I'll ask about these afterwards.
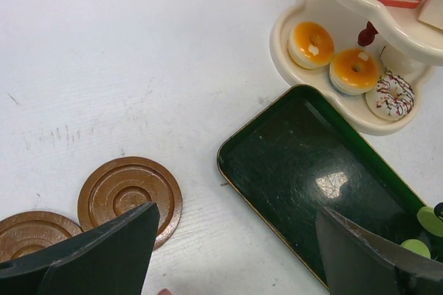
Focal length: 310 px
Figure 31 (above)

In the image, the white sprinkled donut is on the right.
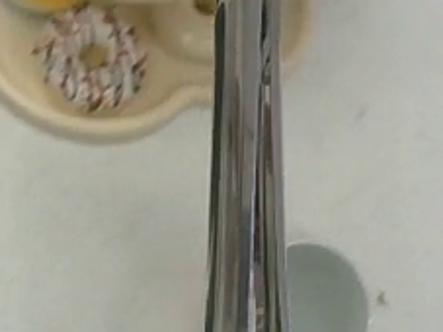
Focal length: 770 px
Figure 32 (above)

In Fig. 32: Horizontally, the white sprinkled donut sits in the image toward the left.
